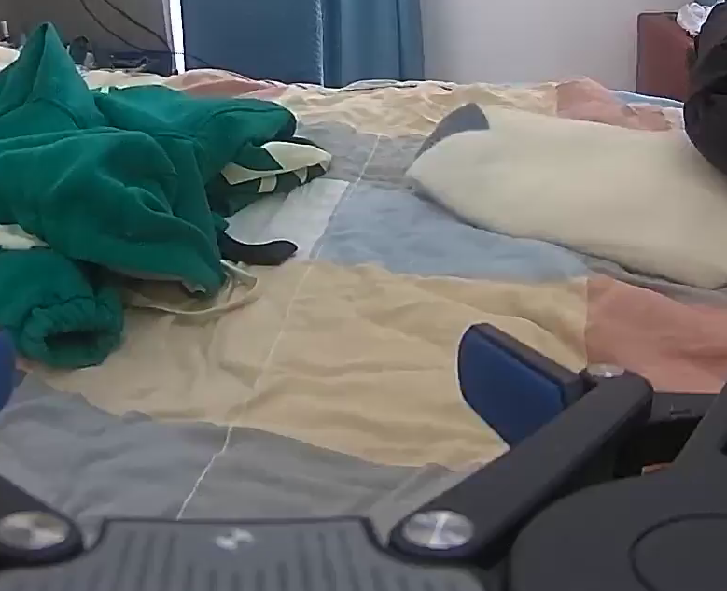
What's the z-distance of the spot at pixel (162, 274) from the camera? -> Its depth is about 534 mm.
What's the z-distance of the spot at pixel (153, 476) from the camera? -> Its depth is about 412 mm.
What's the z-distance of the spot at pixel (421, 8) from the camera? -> Its depth is about 2547 mm.
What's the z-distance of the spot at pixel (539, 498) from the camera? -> Its depth is about 71 mm.
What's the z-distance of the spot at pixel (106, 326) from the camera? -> Its depth is about 506 mm.
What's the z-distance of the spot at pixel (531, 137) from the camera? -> Its depth is about 751 mm.
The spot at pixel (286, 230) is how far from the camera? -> The spot at pixel (286, 230) sits about 670 mm away.
